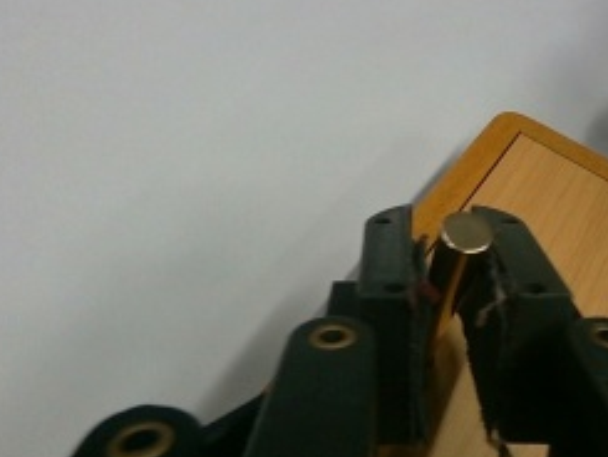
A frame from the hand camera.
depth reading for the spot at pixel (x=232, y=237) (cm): 14.8
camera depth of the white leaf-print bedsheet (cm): not found
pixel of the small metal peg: (x=465, y=244)
